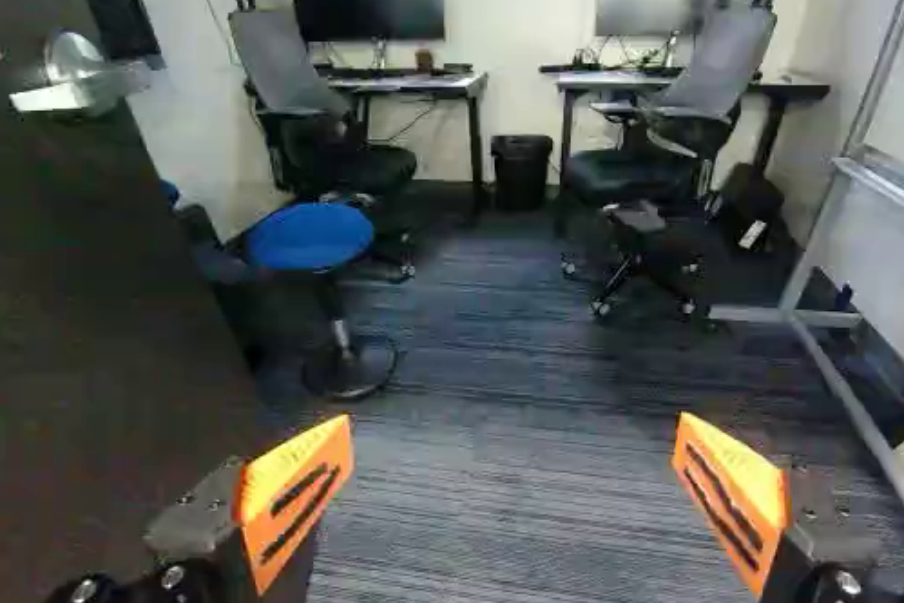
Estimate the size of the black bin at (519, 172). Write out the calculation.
Real size ≈ 30.6 cm
Edges: (495, 172), (546, 172)
Apparent size = 546 − 495 = 51 px
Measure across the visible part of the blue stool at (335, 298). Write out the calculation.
Real size ≈ 59.8 cm
Edges: (293, 207), (378, 390)
Apparent size = √((378 − 293)² + (390 − 207)²) = 202 px
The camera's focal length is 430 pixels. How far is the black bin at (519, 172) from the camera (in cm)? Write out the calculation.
Distance from the camera = focal length × real size ÷ apparent size = 430 × 30.6 ÷ 51 = 258.0 cm
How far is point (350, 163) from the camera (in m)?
1.81
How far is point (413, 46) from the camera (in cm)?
249.7
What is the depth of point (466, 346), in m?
1.63
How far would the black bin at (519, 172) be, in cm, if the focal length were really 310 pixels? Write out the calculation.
Distance from the camera = focal length × real size ÷ apparent size = 310 × 30.6 ÷ 51 = 186.0 cm
